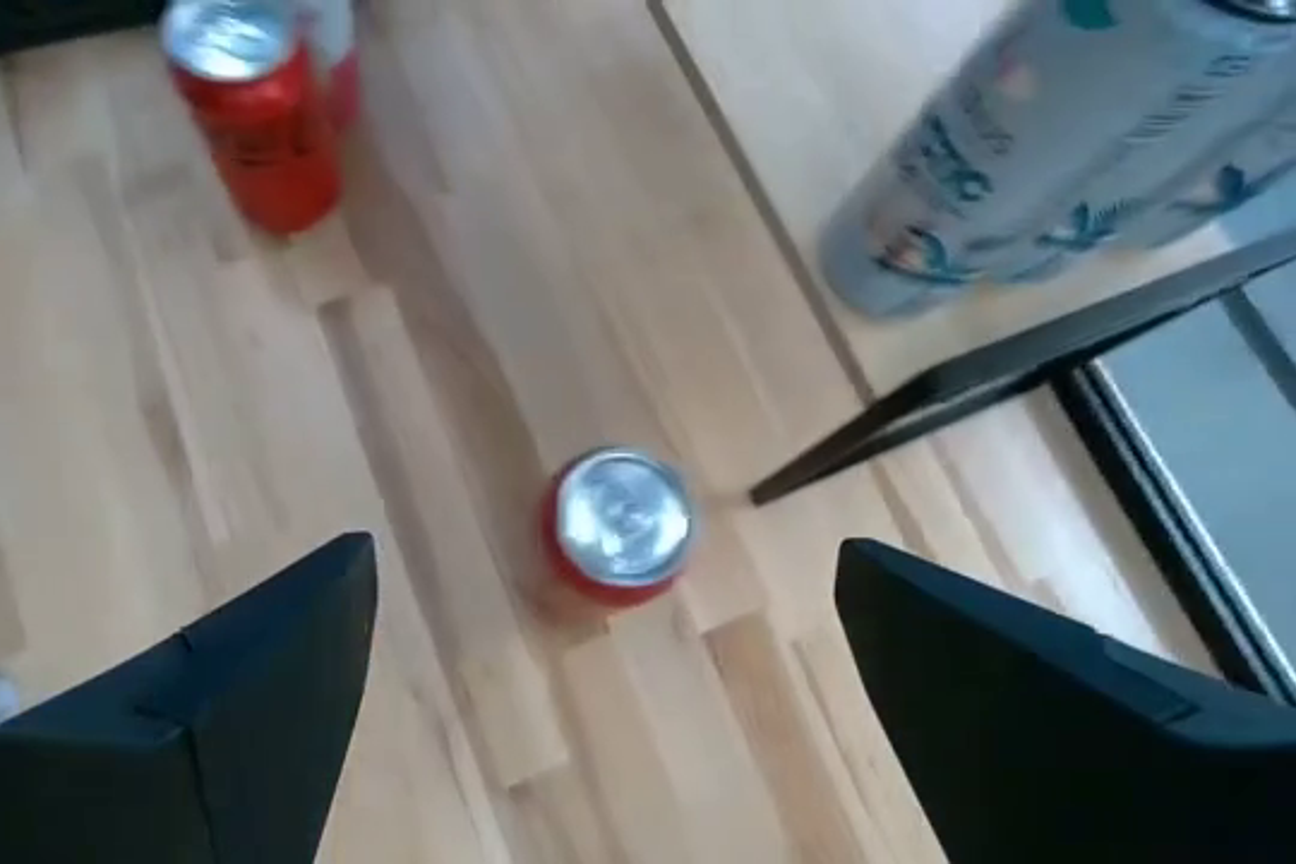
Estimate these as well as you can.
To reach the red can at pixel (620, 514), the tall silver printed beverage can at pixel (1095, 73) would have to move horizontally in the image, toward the left.
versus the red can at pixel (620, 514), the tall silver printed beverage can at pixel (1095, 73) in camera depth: closer
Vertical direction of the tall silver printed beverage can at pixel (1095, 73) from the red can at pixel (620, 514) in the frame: up
